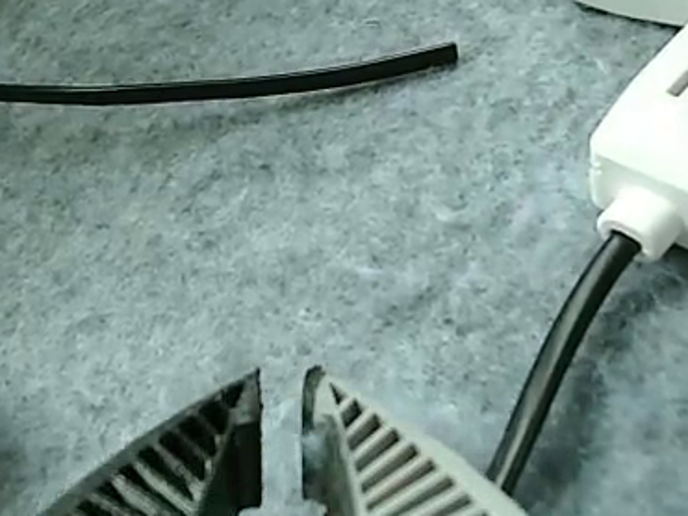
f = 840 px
which is deeper the spot at pixel (447, 292) or the spot at pixel (321, 56)
A. the spot at pixel (447, 292)
B. the spot at pixel (321, 56)
B. the spot at pixel (321, 56)
is the camera less than 0.08 m away from the spot at pixel (308, 283)
A. Yes
B. No
B. No
At what distance from the camera does the spot at pixel (121, 205) appear?
A. 0.031 m
B. 0.056 m
C. 0.104 m
D. 0.193 m
D. 0.193 m
For this photo, is the spot at pixel (386, 162) or the spot at pixel (646, 262) closer to the camera?
A. the spot at pixel (646, 262)
B. the spot at pixel (386, 162)
A. the spot at pixel (646, 262)
I need to know: is the spot at pixel (167, 104) over 0.13 m from the camera?
A. Yes
B. No
A. Yes
